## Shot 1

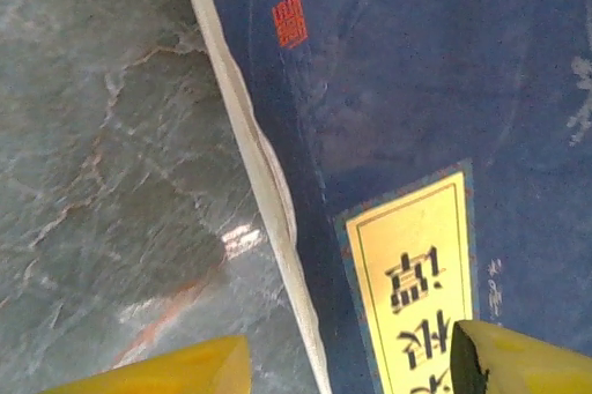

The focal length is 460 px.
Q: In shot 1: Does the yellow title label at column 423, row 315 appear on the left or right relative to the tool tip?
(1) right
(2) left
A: 1
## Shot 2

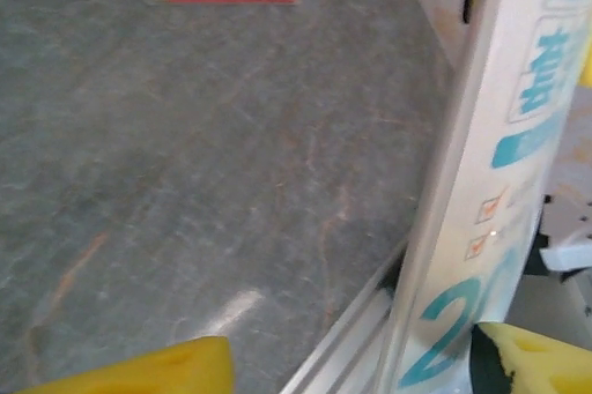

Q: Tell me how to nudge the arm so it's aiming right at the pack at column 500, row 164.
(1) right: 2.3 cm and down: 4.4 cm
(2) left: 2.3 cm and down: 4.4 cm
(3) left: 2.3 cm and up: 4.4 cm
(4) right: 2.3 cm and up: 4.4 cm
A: 4
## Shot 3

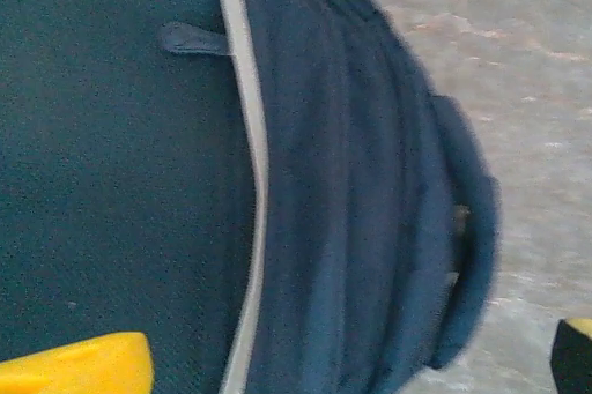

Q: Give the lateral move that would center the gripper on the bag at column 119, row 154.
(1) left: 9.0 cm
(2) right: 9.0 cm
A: 1
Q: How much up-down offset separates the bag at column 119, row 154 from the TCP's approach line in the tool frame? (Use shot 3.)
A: Up: 0.3 cm
